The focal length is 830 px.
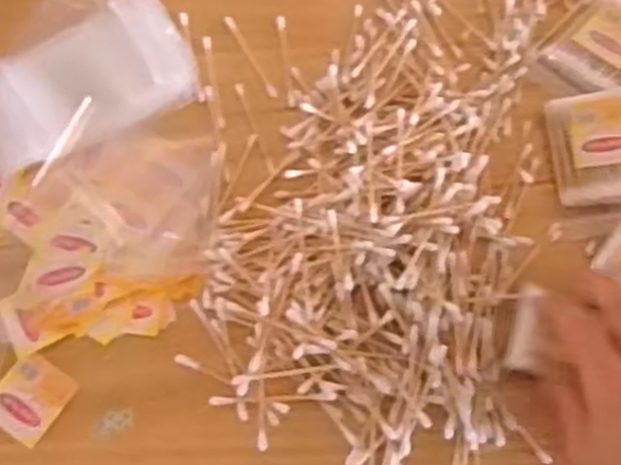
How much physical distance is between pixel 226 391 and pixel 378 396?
9.0cm

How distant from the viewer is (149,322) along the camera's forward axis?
516 millimetres

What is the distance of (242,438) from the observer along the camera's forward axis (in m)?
0.49

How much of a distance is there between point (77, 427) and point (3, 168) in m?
0.18

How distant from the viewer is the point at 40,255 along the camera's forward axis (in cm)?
53.2

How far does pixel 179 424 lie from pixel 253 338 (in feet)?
0.22

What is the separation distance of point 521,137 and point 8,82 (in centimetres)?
35.3

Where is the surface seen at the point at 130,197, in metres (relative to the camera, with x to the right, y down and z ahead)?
(-0.118, -0.023, 0.540)

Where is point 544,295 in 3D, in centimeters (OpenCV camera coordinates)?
(14.6, 3.9, 52.0)

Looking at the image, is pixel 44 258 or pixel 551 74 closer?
pixel 44 258

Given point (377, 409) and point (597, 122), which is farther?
point (597, 122)

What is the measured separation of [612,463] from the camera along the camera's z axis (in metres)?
0.43

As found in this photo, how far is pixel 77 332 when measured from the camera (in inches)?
20.18

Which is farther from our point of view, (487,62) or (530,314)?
(487,62)

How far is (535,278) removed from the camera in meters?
0.53

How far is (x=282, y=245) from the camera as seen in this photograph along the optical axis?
0.52 meters

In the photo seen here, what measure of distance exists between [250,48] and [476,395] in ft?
0.94

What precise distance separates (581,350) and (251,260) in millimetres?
202

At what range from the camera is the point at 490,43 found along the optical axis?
59.3cm

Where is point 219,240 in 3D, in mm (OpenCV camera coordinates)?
(-58, 5, 530)

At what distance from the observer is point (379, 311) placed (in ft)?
1.68
